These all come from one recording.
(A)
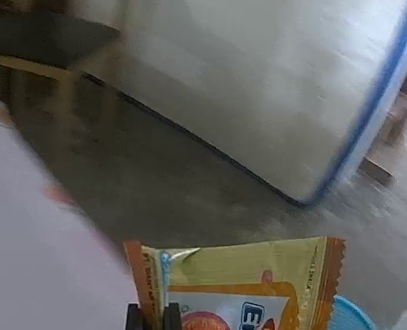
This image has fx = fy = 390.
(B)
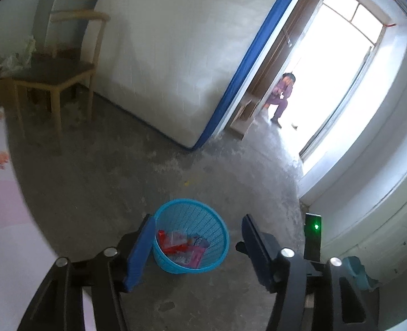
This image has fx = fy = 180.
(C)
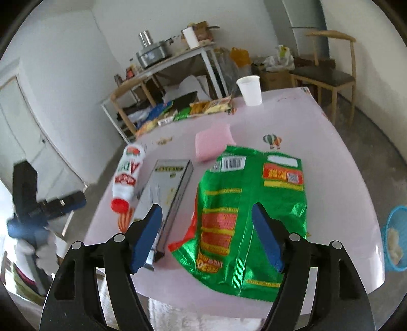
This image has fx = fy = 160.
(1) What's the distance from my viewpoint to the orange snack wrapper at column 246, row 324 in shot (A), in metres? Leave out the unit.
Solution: 0.142
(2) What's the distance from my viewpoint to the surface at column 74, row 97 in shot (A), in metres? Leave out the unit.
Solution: 1.453
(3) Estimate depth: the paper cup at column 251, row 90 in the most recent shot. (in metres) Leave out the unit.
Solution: 0.401
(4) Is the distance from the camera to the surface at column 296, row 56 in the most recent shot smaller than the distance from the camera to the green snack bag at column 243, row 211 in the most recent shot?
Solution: No.
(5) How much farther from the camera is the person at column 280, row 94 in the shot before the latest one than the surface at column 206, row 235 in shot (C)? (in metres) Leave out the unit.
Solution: 2.134
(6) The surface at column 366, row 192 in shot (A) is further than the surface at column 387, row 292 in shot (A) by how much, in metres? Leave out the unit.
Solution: 0.443
